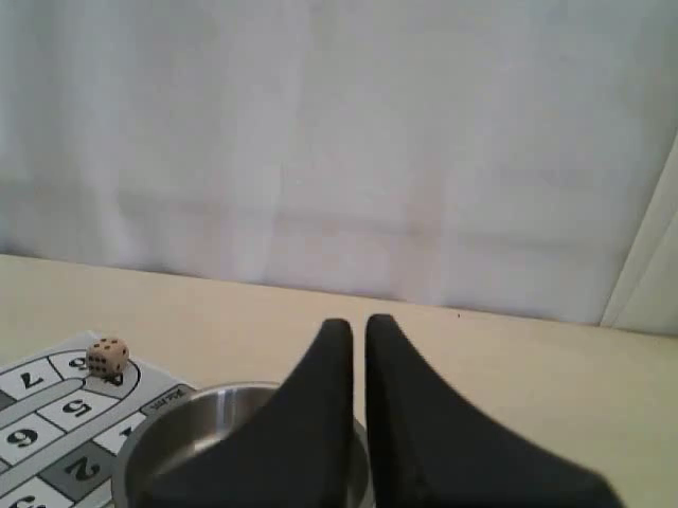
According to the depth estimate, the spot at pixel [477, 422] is 0.072 m from the camera.
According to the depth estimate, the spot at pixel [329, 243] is 0.724 m from the camera.
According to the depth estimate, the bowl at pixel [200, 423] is 0.428 m from the camera.
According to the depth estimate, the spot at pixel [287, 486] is 0.054 m from the camera.
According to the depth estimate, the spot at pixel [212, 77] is 0.656 m from the camera.
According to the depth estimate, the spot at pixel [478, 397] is 0.540 m from the camera.
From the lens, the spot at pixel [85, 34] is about 0.649 m away.
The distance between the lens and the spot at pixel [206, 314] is 0.649 m.
